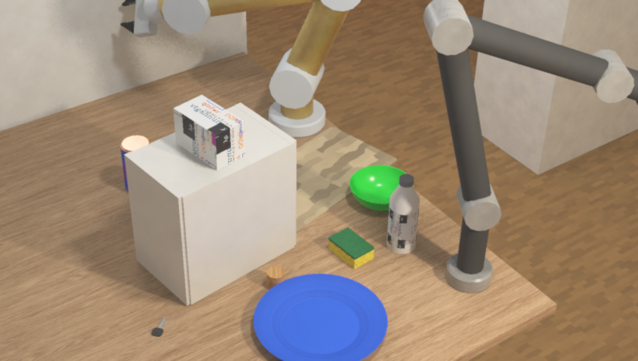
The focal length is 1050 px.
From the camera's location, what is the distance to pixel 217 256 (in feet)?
6.759

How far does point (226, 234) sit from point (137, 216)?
187mm

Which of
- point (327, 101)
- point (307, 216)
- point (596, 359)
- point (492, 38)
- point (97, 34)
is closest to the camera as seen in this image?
point (492, 38)

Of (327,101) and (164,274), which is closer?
(164,274)

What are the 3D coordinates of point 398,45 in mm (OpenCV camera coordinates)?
(352, -600, 4665)

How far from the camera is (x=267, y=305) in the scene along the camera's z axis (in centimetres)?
205.8

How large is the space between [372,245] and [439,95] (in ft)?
7.369

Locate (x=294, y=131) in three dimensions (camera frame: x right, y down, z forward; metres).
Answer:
(-0.059, -0.119, 2.531)

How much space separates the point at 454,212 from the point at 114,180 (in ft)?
5.374

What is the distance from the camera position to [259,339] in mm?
1978

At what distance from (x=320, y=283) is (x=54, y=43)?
921 millimetres

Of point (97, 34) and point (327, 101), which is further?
point (327, 101)

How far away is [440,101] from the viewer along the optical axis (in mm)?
4303

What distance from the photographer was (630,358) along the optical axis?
3182 millimetres

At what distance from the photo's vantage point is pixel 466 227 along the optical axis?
80.79 inches

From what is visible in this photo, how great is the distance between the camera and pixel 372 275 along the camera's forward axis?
2157 millimetres

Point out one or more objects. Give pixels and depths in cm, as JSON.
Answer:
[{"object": "bottle", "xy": [403, 216], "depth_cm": 215.1}, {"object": "plate", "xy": [320, 319], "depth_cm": 204.8}]

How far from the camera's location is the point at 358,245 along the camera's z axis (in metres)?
2.181
